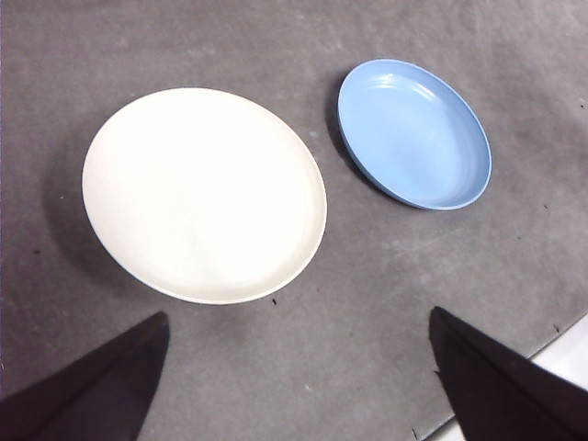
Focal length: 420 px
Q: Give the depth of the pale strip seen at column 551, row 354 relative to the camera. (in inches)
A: 17.4 inches.
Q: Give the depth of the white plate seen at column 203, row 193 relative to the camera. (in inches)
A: 14.6 inches.
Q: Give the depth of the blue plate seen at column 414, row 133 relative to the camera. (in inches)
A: 19.9 inches.
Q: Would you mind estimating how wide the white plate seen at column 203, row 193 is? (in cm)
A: 20.0 centimeters.
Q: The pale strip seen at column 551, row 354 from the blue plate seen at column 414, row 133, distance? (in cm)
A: 28.4 centimeters.
